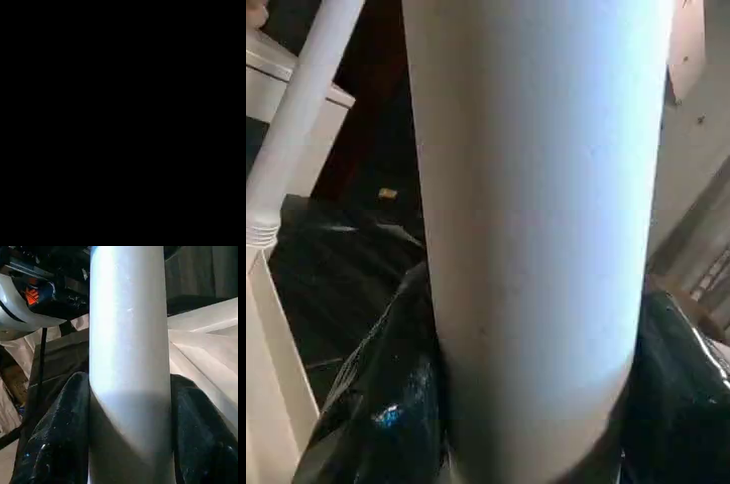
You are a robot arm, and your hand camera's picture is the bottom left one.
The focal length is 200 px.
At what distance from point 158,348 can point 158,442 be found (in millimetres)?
39

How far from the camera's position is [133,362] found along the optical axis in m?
0.081

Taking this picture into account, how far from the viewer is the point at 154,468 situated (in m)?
0.079

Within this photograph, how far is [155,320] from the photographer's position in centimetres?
8.6

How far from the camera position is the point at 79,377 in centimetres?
9.1

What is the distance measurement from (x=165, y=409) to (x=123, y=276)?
0.060 metres

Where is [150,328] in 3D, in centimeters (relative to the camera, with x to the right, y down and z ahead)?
(1.3, -1.6, 8.4)

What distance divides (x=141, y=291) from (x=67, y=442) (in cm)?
6.6

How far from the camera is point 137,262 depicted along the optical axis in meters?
0.087

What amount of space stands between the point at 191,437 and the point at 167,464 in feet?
0.067

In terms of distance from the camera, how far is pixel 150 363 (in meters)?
0.083

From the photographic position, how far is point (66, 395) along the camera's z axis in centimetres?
7.9

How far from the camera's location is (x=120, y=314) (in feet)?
0.274

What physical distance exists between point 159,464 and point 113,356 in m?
0.048

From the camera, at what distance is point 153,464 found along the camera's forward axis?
0.078m

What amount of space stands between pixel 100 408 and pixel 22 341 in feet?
3.699

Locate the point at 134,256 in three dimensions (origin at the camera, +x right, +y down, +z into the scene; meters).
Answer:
(0.007, -0.048, 0.087)

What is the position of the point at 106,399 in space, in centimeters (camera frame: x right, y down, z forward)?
(-0.5, 1.4, 8.1)
